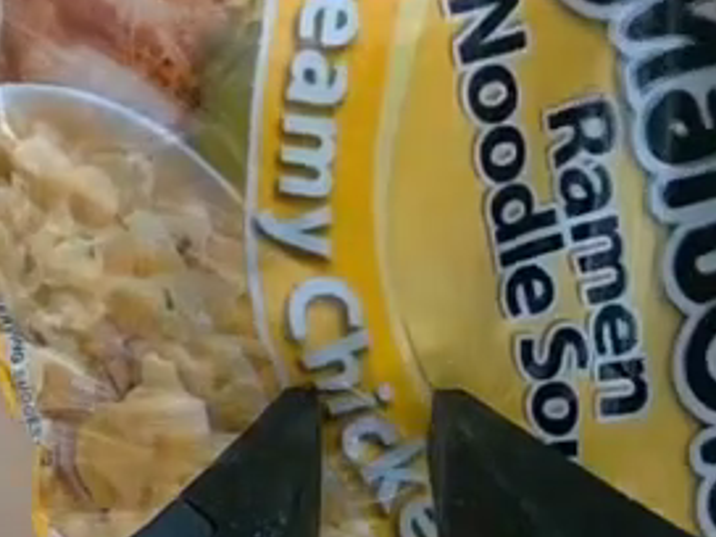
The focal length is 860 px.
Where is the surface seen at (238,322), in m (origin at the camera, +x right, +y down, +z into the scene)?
(-0.017, 0.008, 0.118)

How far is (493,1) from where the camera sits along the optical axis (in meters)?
0.115

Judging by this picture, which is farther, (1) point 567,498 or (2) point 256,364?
(2) point 256,364

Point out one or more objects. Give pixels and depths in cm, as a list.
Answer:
- yellow Creamy Chicken ramen packet (417, 188): 11.7 cm

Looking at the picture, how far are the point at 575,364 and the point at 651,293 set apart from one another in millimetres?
14

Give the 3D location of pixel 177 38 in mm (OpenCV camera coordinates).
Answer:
(-25, -32, 115)

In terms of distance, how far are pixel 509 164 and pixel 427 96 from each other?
1.4cm

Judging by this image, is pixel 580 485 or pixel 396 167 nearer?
pixel 580 485

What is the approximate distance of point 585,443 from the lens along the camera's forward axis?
0.119m

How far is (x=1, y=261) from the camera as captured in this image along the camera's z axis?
0.386 feet

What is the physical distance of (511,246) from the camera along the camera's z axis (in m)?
0.118

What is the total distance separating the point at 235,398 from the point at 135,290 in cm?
2.1

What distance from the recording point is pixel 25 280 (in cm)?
11.8

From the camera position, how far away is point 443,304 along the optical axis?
11.8cm

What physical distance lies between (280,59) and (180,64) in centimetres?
1.4

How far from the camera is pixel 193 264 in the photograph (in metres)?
0.118

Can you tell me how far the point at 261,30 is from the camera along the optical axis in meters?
0.115
